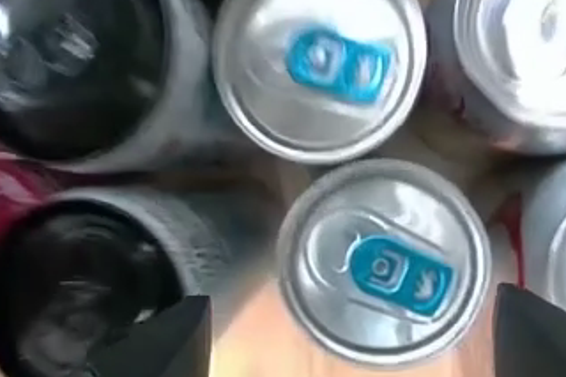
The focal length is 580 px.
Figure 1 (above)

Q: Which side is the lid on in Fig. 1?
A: Right.
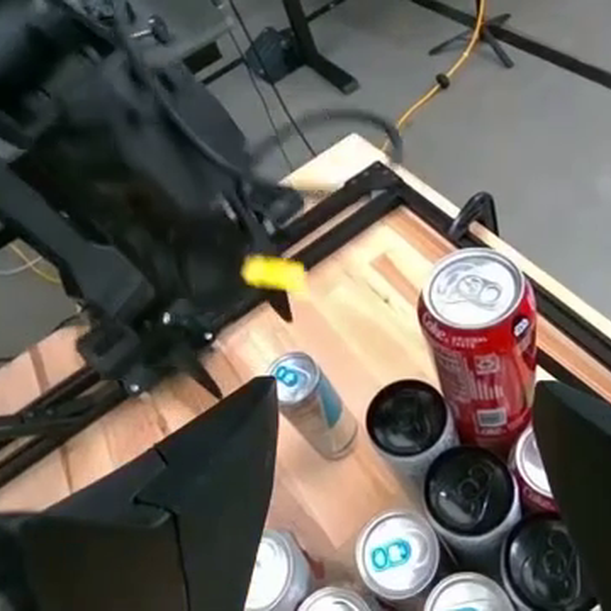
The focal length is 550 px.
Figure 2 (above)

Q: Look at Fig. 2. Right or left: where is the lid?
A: Right.
